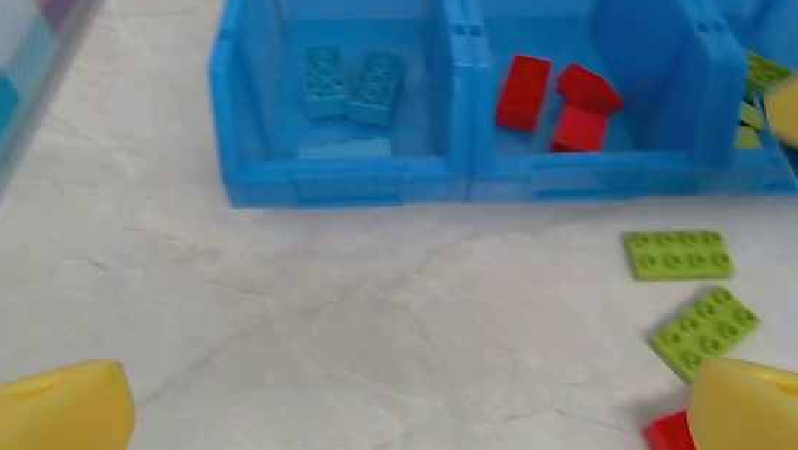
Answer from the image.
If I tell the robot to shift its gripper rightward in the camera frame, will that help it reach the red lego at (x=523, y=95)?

yes

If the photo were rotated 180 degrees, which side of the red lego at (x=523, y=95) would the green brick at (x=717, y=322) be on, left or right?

left

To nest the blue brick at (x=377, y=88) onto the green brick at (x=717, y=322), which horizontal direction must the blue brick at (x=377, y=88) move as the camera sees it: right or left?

right

